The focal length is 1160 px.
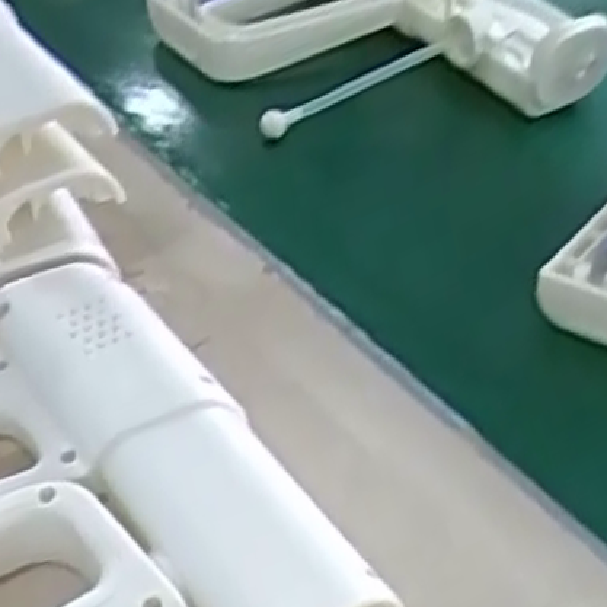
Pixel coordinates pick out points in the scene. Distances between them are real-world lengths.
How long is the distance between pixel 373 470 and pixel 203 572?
0.265 feet

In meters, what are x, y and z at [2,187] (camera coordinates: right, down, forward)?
(-0.125, -0.048, 0.479)

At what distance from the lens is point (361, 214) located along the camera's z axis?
654 mm

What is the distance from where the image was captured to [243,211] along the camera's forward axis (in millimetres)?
640

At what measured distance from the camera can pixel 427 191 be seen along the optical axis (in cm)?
65.5

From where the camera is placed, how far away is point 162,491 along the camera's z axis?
40.7cm

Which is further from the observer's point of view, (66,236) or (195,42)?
(195,42)

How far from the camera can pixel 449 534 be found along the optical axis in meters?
0.409

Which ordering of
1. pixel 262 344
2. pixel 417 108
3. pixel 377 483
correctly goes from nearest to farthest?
pixel 377 483 → pixel 262 344 → pixel 417 108

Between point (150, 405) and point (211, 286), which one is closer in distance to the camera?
point (150, 405)

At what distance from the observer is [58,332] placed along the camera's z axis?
45.2 cm

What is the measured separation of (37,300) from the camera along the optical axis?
46.6cm

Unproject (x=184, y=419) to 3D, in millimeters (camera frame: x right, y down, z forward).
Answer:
(-44, 42, 419)

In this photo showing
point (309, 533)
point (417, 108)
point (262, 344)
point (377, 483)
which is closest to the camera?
point (309, 533)

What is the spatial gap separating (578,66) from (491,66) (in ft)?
0.153

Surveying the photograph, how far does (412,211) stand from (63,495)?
1.048 ft

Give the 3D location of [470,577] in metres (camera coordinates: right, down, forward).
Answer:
(0.058, 0.094, 0.397)

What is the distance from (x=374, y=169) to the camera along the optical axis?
65.2 cm

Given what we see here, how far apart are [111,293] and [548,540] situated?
19.6cm

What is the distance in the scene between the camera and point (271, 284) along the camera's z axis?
19.76 inches

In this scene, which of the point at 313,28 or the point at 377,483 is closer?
the point at 377,483

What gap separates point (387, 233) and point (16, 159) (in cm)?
24.7

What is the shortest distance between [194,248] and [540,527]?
0.665 ft
